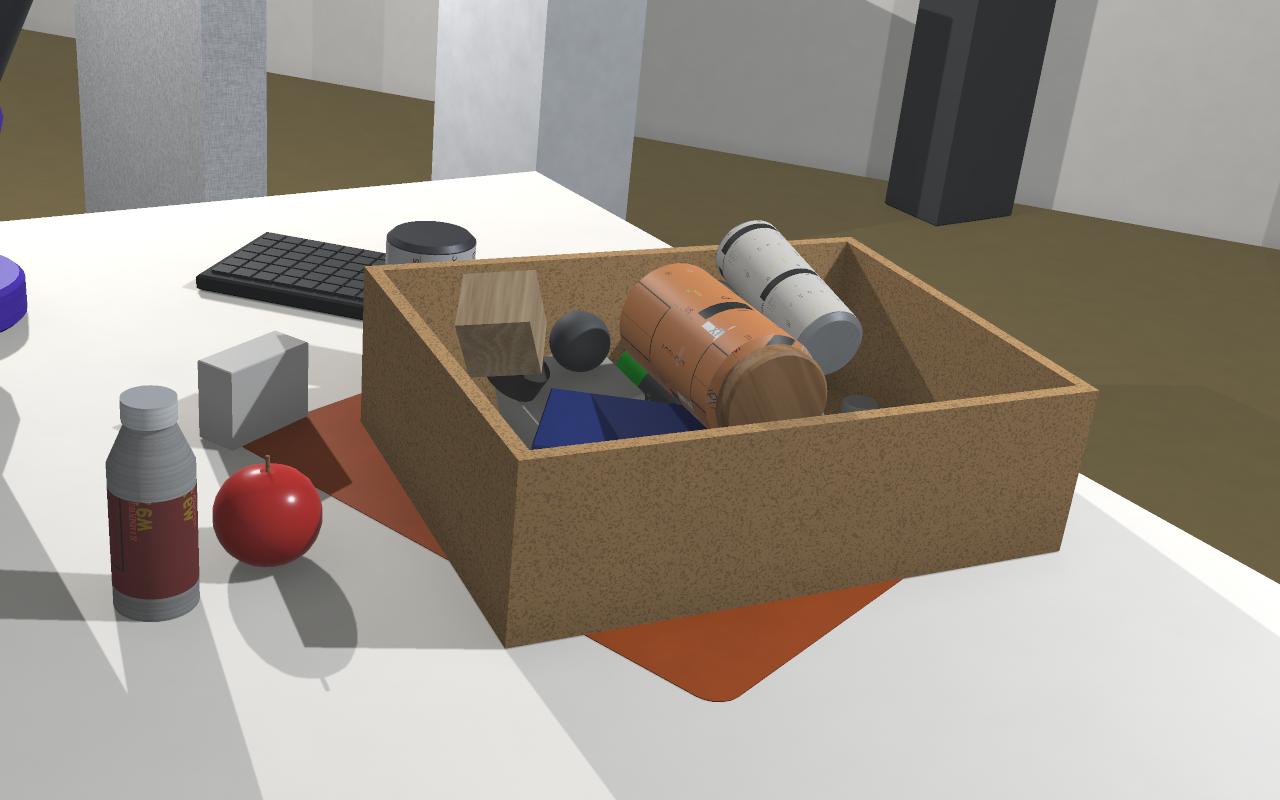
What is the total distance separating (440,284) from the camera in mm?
1069

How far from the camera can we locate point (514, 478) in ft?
2.677

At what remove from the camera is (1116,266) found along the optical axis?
3842mm

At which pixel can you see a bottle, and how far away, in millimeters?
(152, 509), 819 millimeters

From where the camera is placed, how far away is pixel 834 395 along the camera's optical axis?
121.9 centimetres

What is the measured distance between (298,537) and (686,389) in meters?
0.249

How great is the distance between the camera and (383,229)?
4.878 ft

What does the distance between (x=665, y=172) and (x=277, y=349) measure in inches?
127.12

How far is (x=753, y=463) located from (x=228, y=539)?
1.016 feet

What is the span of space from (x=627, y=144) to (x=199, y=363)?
1.432 metres

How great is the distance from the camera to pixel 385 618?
2.868 feet

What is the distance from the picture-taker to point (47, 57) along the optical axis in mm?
4695

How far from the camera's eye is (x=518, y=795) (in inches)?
29.36

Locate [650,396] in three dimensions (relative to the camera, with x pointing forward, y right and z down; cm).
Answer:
(108.0, 0.7, -0.2)

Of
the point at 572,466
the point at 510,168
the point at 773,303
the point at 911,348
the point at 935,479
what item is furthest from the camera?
the point at 510,168

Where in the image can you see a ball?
(579, 341)

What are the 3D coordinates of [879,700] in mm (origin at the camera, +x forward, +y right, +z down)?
(849, 134, 168)

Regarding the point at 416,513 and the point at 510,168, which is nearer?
the point at 416,513

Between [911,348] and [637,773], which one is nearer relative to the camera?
[637,773]
